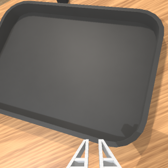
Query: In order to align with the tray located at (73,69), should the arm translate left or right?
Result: Left.
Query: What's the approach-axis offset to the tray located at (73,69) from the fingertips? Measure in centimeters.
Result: 10.1 centimeters.
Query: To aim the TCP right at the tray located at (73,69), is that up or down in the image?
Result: Up.
